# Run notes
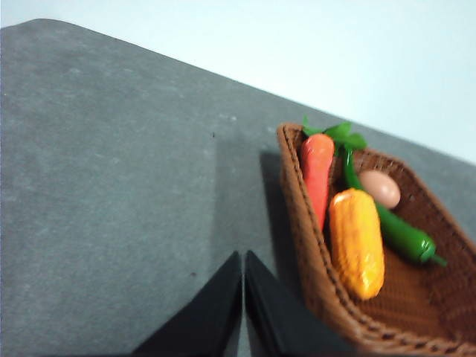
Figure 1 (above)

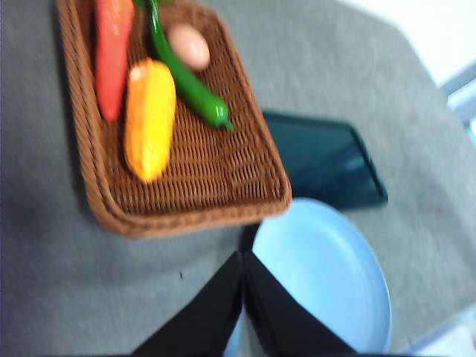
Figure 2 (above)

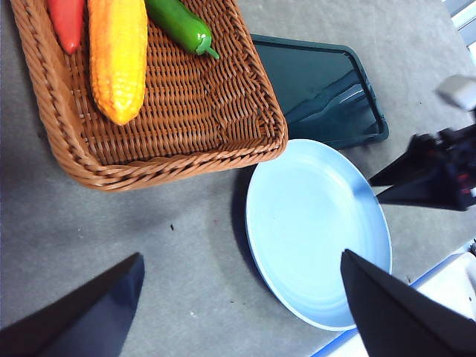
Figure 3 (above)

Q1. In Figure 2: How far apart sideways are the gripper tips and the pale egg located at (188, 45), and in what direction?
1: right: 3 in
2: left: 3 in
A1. 2: left: 3 in

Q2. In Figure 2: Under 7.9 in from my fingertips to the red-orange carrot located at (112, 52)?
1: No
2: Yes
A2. 1: No

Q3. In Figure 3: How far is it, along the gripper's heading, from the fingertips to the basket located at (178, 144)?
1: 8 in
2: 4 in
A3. 1: 8 in

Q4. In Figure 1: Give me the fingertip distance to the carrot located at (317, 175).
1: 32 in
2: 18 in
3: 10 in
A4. 3: 10 in

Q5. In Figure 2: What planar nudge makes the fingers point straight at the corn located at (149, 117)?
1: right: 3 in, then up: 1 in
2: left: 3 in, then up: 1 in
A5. 2: left: 3 in, then up: 1 in

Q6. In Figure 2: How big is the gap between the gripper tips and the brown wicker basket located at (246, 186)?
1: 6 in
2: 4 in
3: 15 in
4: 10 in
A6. 4: 10 in

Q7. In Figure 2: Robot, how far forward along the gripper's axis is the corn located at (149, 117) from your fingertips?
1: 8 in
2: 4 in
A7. 1: 8 in

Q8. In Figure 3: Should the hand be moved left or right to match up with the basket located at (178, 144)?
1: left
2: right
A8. 1: left

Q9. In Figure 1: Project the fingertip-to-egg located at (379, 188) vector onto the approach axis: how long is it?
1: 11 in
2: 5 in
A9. 1: 11 in

